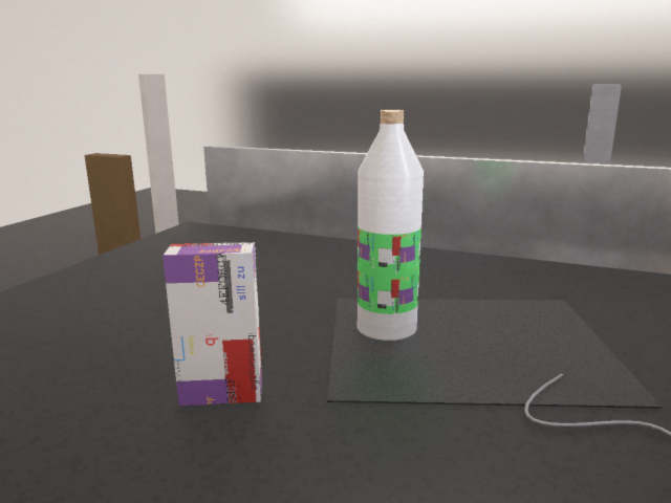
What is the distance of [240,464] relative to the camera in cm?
52.7

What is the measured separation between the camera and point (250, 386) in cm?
62.1

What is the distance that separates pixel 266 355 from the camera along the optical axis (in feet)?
2.406

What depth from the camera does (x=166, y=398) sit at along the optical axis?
2.088 feet

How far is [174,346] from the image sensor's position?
599 mm

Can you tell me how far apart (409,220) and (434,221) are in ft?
1.900

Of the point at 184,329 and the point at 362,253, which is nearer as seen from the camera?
the point at 184,329

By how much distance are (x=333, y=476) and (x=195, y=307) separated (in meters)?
0.224

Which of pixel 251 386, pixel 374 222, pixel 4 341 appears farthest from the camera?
pixel 4 341

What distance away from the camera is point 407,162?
2.319ft

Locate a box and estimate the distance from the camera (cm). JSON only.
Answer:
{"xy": [214, 322], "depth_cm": 59.4}

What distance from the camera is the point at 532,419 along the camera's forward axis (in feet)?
1.922

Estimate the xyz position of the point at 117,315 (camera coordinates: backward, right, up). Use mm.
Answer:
(-860, -342, -101)

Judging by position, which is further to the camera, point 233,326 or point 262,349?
point 262,349

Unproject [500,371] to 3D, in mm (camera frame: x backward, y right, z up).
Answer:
(-686, 207, -151)

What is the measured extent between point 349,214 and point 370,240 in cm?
63.3

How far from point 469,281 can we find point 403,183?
1.180ft

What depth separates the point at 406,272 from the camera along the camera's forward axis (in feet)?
2.443

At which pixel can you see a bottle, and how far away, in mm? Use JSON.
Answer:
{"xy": [389, 234], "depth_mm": 723}
